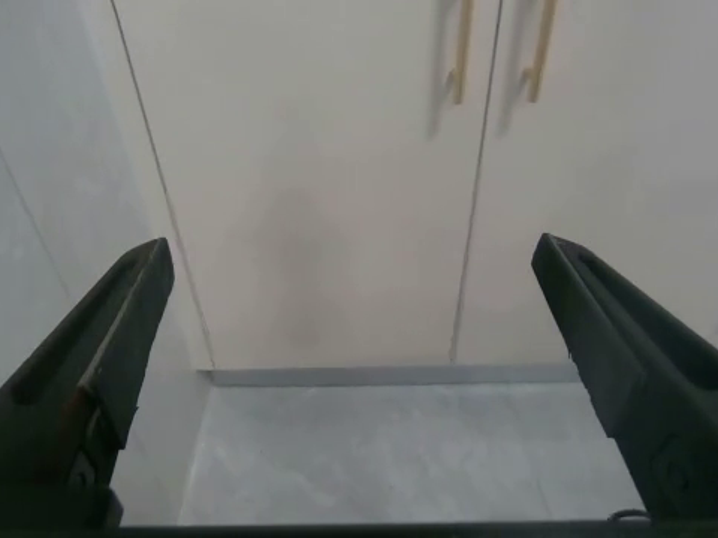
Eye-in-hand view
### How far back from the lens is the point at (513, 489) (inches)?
I'd say 30.8 in.

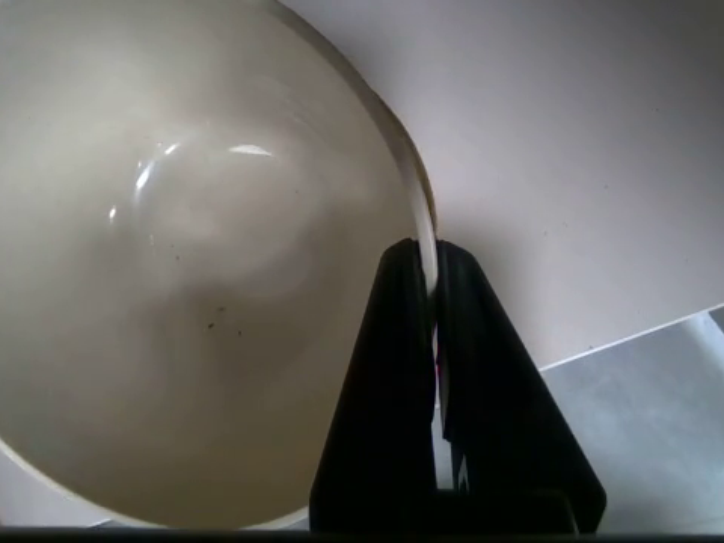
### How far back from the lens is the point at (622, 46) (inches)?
I'd say 6.3 in.

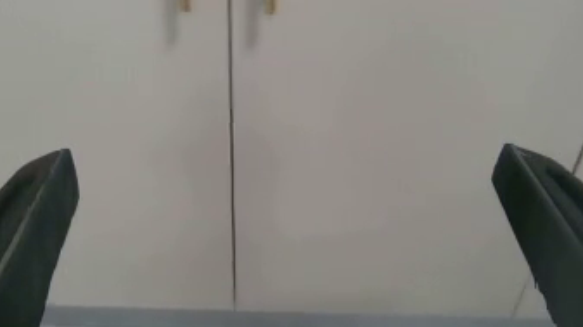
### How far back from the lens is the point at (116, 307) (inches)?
I'd say 31.8 in.

